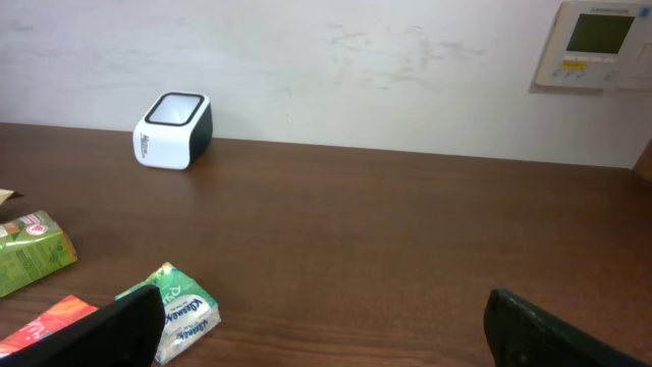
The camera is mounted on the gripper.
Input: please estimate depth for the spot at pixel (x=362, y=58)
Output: 55.1 centimetres
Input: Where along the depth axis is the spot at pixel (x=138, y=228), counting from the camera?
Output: 38.5 centimetres
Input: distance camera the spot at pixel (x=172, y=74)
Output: 58.1 centimetres
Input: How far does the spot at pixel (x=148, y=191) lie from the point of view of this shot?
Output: 45.7 centimetres
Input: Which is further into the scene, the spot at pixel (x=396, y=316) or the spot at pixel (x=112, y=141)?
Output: The spot at pixel (x=112, y=141)
